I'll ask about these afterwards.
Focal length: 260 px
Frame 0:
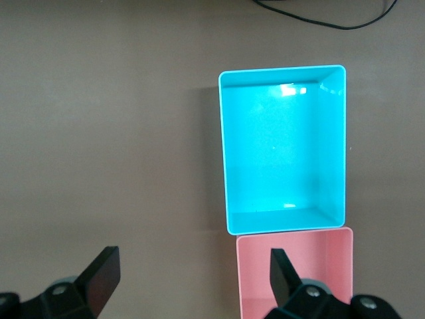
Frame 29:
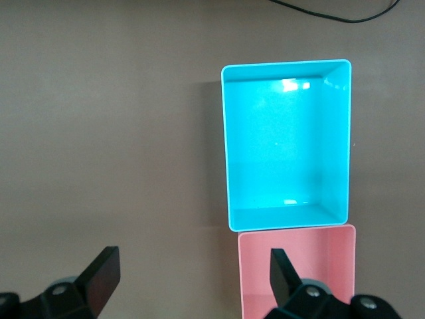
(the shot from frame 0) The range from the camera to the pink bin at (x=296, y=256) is 62 cm.
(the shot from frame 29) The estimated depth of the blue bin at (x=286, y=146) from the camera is 59 cm.
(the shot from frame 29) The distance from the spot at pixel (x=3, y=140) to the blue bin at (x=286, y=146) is 64 cm.
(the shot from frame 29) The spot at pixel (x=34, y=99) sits 57 cm from the camera.
